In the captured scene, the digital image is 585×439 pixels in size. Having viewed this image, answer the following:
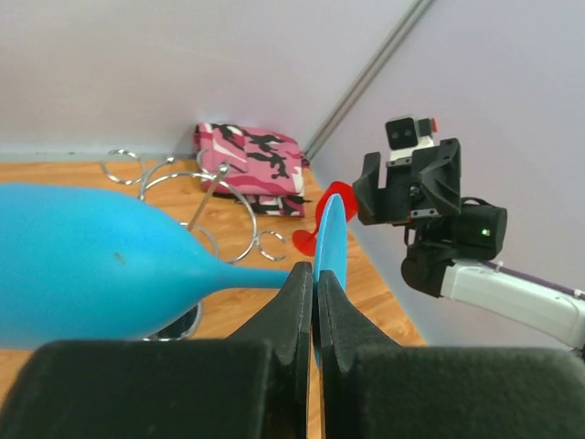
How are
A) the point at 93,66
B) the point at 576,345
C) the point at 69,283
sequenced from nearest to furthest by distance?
the point at 69,283 → the point at 576,345 → the point at 93,66

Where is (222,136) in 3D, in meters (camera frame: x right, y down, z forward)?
(-0.148, -0.177, 0.855)

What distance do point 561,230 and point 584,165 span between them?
0.431 feet

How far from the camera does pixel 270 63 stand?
81.8 cm

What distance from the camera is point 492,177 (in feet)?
2.693

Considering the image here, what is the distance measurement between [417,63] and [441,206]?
1.993ft

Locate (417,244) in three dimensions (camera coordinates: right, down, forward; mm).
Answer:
(175, 35, 543)

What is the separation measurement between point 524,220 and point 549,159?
0.131 meters

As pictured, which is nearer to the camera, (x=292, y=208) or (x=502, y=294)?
(x=502, y=294)

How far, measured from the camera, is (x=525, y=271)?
0.796 metres

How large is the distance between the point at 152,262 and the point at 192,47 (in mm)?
625

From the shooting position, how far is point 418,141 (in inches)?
20.18

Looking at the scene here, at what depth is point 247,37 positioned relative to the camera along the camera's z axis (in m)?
0.734

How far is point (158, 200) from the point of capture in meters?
0.769

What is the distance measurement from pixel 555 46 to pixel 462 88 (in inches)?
7.30

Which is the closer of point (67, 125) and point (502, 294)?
point (502, 294)

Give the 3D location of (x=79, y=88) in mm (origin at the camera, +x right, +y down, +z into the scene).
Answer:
(-342, -212, 655)

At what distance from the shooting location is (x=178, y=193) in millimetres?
806

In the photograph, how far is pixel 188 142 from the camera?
89.1cm

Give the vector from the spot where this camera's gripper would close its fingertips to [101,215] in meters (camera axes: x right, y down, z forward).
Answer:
(-0.091, -0.022, 0.025)

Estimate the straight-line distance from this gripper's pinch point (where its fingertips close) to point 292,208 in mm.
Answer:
781

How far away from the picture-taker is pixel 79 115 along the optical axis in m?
0.694

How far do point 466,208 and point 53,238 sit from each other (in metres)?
0.462

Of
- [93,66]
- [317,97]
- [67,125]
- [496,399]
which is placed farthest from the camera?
[317,97]

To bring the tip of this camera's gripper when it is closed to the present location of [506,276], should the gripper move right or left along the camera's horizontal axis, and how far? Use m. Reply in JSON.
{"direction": "right", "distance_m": 0.271}

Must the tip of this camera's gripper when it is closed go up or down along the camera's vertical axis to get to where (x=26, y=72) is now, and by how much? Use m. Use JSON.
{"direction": "up", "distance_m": 0.233}

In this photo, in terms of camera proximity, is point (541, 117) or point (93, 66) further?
point (541, 117)
